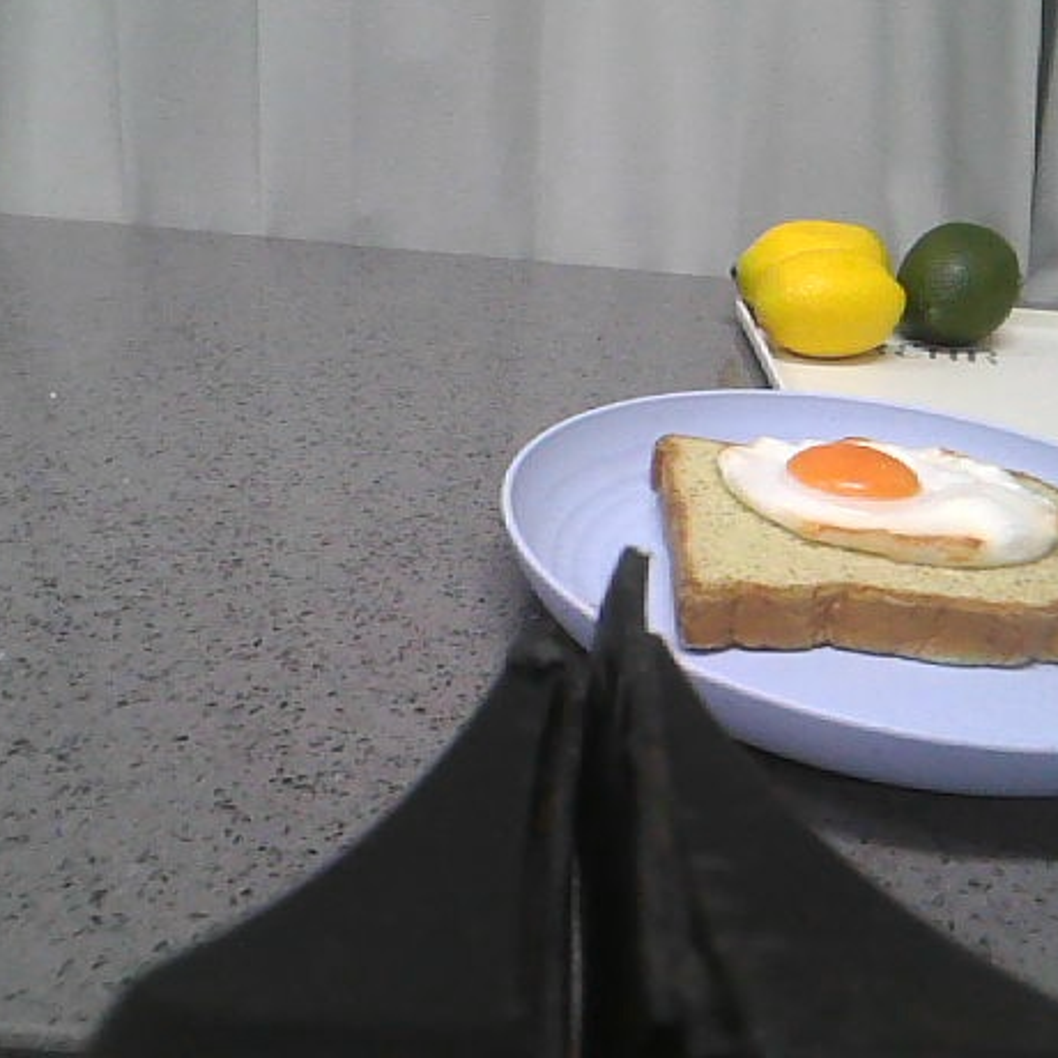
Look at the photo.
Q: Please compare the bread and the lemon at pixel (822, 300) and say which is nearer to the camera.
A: bread
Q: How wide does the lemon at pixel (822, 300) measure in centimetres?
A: 7.7
